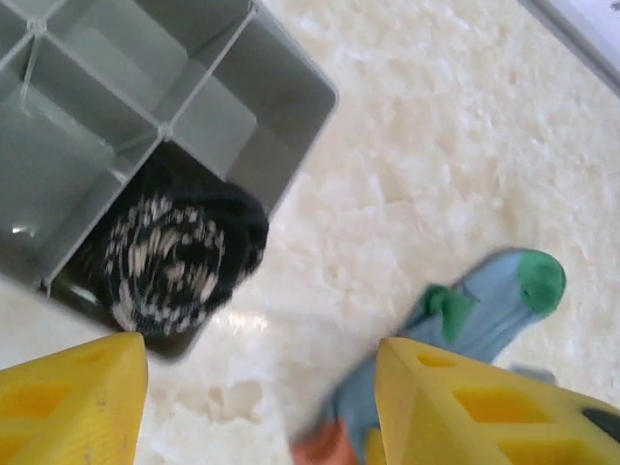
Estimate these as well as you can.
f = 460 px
With x increasing rightward, is the step dx from the black-and-white striped sock at pixel (176, 259) to the image centre positive?
Answer:
Yes
If you counted objects on each side of the photo's vertical midline, which side's count, right or left, would leave out the black-and-white striped sock at pixel (176, 259)?
Answer:
Right
